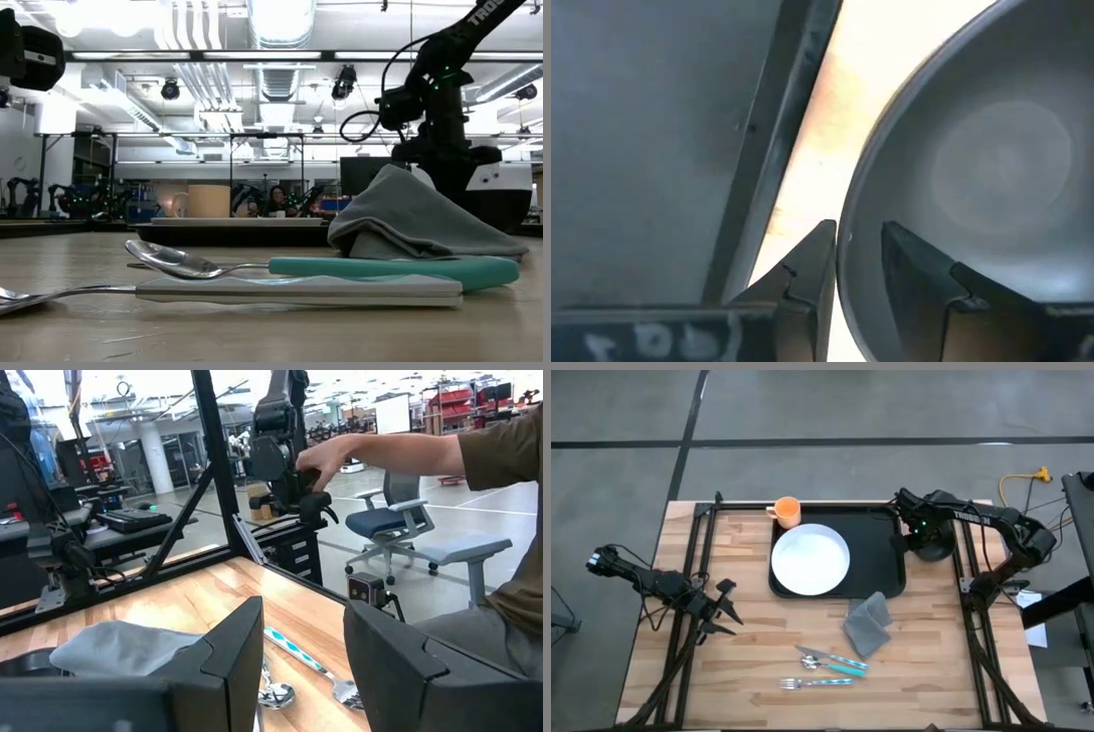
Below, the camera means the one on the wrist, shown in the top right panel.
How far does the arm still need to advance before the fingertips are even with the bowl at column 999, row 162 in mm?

41

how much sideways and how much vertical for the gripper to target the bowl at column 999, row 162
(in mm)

60 right, 14 up

